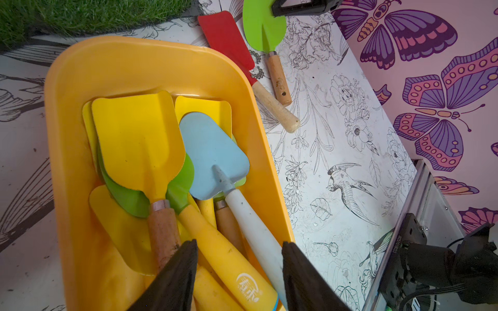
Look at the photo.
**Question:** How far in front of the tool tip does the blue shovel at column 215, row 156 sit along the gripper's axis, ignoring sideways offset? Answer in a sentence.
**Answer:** The approach depth from the fingertips to the blue shovel at column 215, row 156 is about 10.9cm.

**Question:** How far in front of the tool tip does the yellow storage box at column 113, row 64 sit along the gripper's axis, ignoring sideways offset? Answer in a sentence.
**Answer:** The approach depth from the fingertips to the yellow storage box at column 113, row 64 is about 10.3cm.

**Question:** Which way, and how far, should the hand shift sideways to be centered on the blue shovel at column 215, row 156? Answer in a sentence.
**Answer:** In the left-right direction, the blue shovel at column 215, row 156 is displaced from the claw by 2.8cm left.

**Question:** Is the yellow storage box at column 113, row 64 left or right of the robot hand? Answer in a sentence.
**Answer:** To bring the tool in line with the yellow storage box at column 113, row 64, nudge it left.

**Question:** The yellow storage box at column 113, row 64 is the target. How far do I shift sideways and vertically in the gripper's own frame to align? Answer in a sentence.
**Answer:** To center the yellow storage box at column 113, row 64 on the tool axis, the gripper moves 10.9cm left and 8.3cm up.

